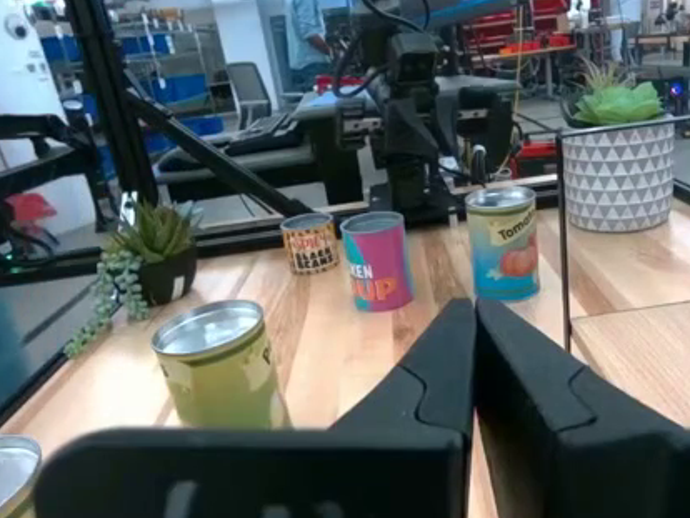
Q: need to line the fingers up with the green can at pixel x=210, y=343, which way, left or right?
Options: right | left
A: left
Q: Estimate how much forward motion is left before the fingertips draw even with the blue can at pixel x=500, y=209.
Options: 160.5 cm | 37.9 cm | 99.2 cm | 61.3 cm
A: 37.9 cm
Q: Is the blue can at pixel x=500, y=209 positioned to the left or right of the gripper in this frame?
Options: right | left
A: right
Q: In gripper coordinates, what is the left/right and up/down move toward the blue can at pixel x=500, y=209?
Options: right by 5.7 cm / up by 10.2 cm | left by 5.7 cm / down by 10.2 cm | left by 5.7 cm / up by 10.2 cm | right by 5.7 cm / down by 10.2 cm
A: right by 5.7 cm / down by 10.2 cm
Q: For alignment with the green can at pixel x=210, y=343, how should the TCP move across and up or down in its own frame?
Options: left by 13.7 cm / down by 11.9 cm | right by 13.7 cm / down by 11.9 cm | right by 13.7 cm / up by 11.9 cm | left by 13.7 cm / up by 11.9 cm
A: left by 13.7 cm / down by 11.9 cm
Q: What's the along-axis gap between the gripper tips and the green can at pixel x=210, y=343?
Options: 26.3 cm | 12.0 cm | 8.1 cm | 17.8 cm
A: 17.8 cm
